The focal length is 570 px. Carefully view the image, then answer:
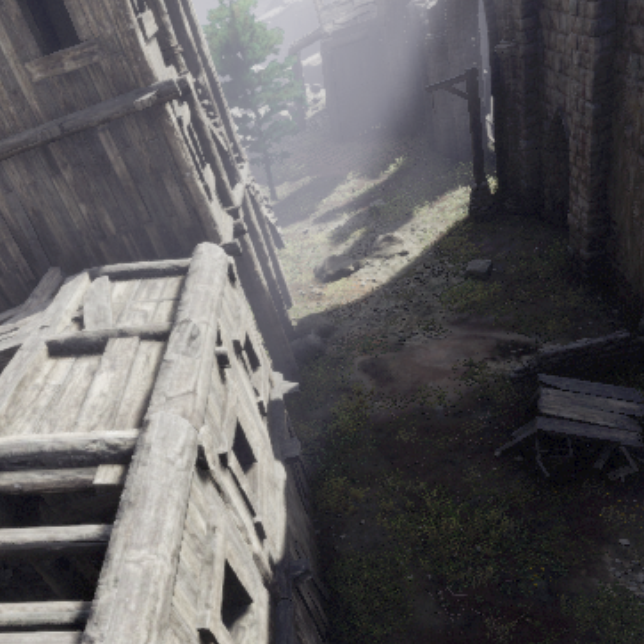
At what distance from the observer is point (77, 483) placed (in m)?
5.04

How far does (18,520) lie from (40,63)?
24.7 ft

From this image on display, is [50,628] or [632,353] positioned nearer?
[50,628]

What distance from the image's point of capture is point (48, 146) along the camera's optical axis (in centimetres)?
996

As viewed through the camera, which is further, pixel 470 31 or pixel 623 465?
pixel 470 31

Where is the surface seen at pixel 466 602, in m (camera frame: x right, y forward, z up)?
(2.26, 8.88, -4.45)

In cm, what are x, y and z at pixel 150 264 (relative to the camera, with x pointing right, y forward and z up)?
(-279, 907, 90)

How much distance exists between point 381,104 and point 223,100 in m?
20.5

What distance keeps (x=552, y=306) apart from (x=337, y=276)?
698 cm

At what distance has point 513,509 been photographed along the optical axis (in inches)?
421

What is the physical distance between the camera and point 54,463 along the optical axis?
5126 mm

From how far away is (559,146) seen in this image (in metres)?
19.1

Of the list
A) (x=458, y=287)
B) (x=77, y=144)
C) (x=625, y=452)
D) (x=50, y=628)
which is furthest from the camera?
(x=458, y=287)

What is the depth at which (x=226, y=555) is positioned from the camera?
5121 millimetres

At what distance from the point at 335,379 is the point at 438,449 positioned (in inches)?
148

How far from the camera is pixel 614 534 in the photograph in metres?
9.94

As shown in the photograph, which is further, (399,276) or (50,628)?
(399,276)

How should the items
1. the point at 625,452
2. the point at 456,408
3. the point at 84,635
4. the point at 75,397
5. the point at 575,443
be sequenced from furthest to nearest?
1. the point at 456,408
2. the point at 575,443
3. the point at 625,452
4. the point at 75,397
5. the point at 84,635

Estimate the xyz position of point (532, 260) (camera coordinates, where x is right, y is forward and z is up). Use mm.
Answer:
(5866, 17873, 1578)

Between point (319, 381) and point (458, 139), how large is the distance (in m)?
15.6

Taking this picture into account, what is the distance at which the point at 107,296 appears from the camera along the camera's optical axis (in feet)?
26.3

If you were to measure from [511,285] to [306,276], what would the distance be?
6866 millimetres

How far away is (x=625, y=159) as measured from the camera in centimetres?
1462
